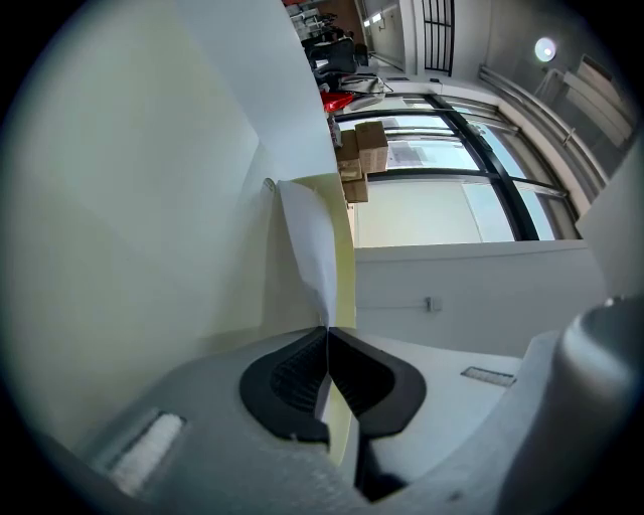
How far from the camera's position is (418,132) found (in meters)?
1.540

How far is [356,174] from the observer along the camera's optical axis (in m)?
0.915

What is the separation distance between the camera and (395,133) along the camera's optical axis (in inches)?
63.83

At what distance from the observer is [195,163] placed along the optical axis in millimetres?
61

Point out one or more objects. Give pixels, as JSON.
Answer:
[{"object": "paper", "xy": [307, 242]}, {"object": "cream box", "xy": [347, 273]}]

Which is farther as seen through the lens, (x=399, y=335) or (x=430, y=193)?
(x=430, y=193)

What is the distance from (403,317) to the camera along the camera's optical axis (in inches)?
30.78

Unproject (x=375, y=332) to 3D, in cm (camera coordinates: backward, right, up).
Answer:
(-79.3, 29.8, -44.6)

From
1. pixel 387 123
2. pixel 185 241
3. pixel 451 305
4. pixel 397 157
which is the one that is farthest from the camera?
pixel 387 123

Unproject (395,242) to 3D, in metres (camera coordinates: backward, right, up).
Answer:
(-1.251, 0.628, 0.106)

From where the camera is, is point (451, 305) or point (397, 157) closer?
point (451, 305)

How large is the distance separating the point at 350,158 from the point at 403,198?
87.9 cm

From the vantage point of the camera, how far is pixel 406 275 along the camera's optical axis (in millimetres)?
852

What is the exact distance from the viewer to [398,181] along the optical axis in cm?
144.9

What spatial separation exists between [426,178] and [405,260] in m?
1.146

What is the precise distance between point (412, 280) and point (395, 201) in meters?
0.899

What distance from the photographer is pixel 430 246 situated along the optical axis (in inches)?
33.18

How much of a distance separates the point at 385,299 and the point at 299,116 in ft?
2.969
